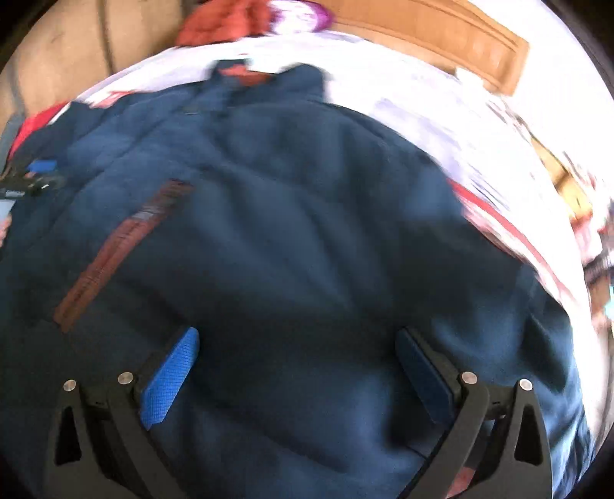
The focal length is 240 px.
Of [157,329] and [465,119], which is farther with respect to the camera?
[465,119]

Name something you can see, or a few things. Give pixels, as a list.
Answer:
- reddish-brown strip (114, 250)
- wooden headboard (441, 42)

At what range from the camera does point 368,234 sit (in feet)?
0.447

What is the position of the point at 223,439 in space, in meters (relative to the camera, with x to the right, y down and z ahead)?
(-0.036, 0.085, 0.082)

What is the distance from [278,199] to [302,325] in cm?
7.8

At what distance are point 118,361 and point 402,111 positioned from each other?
1.862 ft

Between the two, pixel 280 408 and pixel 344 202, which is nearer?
pixel 280 408

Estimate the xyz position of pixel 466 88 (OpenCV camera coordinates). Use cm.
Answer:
(99.4, -102.3, 87.2)

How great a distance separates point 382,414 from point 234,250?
11.5 centimetres

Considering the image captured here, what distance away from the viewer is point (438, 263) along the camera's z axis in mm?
120

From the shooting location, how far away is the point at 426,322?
106mm

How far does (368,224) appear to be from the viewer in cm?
13.9

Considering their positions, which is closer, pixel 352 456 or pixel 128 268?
pixel 352 456

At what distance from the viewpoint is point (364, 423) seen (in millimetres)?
86

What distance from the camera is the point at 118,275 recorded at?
0.400ft

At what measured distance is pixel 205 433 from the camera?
0.274 ft

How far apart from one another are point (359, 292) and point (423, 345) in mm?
45

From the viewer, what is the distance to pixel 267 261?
125 mm
